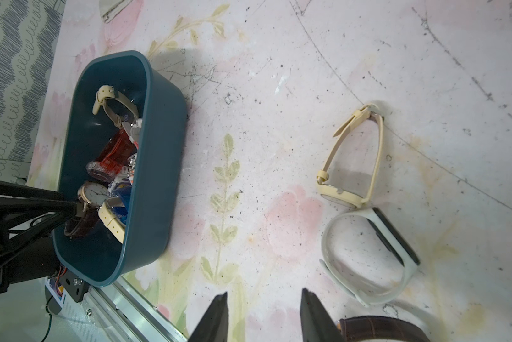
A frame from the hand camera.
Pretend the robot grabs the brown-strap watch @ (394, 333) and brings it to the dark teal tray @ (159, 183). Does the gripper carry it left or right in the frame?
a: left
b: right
a
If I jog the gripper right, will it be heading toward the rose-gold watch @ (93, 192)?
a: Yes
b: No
b
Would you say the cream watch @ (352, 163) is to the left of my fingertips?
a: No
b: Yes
a
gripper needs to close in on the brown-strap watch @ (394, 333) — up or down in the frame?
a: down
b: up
a
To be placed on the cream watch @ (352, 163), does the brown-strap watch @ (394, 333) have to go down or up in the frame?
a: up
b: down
a
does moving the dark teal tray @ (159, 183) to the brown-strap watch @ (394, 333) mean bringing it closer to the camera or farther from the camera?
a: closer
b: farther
a
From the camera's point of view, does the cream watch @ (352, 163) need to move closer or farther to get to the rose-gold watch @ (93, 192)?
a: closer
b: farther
b
